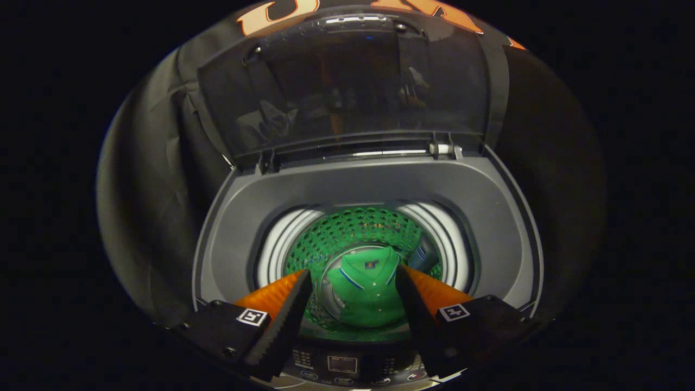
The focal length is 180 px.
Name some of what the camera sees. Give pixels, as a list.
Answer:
- drum (353, 233)
- washing machine (369, 184)
- raised lid (347, 87)
- control panel (342, 365)

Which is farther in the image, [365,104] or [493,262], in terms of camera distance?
[365,104]

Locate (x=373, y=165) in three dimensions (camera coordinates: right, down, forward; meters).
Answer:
(0.027, -0.048, 0.217)

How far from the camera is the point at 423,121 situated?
0.21 meters

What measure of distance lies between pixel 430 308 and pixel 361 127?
9.71 inches

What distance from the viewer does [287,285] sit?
0.11 meters

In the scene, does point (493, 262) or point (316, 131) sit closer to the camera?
point (493, 262)

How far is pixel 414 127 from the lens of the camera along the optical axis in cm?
22.2

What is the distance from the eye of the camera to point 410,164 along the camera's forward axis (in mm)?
213

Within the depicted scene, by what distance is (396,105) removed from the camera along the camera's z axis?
0.20 metres

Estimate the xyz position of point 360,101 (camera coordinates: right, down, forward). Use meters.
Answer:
(0.011, -0.146, 0.198)

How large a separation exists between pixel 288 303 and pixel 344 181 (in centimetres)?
18.6

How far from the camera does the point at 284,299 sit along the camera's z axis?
0.09m

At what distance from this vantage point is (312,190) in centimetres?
24.9

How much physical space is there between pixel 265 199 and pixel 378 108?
0.23 m

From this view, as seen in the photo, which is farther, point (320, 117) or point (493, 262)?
point (320, 117)

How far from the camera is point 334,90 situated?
186 millimetres

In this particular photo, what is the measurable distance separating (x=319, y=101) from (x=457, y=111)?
0.20 metres
